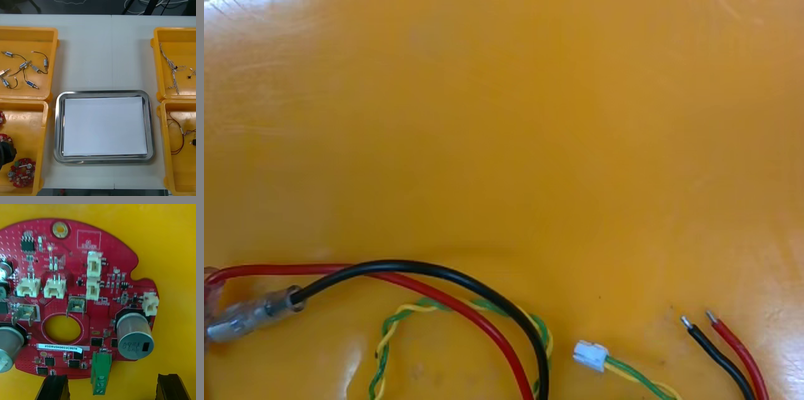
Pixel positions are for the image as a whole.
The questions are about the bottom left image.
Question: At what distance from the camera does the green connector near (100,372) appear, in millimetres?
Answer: 101 mm

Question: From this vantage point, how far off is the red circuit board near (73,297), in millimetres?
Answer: 92 mm

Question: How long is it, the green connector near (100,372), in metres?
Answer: 0.024 m

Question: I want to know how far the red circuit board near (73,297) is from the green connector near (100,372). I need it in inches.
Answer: 1.6 in

